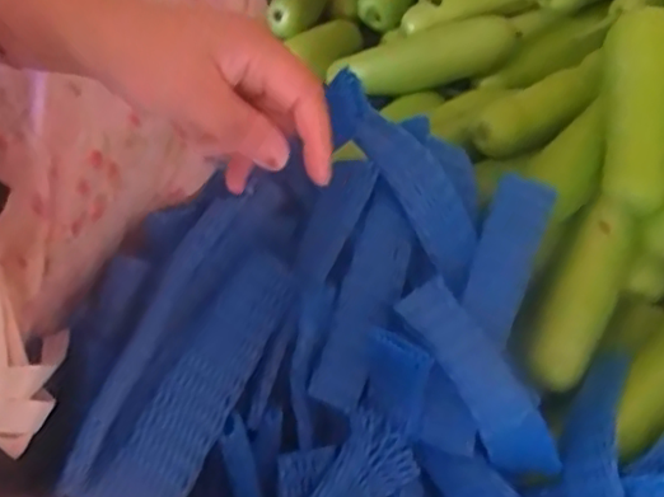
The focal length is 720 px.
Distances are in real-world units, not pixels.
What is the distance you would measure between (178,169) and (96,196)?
0.070m

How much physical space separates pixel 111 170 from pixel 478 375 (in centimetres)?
31.6

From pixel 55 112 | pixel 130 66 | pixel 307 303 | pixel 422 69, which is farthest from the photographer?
pixel 422 69

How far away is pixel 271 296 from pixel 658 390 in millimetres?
372

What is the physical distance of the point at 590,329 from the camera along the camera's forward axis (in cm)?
67.4

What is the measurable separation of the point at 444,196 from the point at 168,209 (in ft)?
0.747

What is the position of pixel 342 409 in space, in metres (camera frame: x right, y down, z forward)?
(0.008, 0.125, 0.552)

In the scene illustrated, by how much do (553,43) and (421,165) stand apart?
0.301 m

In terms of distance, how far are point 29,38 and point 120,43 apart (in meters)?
0.051

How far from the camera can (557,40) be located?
79.5cm

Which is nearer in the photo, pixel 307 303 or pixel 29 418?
pixel 29 418

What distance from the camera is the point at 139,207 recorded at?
0.514 m

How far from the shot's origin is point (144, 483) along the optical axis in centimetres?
41.6

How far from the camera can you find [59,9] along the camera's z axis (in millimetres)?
350

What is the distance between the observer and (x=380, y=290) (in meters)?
0.589

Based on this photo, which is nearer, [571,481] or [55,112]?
[55,112]

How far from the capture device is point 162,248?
0.500 m

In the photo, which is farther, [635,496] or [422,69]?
[422,69]

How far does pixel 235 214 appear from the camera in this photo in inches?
21.53

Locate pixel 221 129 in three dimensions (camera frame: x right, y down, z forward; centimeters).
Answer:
(-5.2, -5.6, 33.7)

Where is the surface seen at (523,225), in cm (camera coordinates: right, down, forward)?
(16.6, -2.0, 63.0)

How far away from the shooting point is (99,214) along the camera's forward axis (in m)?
0.485

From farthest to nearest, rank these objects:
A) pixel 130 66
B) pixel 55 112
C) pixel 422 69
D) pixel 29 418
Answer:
pixel 422 69, pixel 55 112, pixel 29 418, pixel 130 66
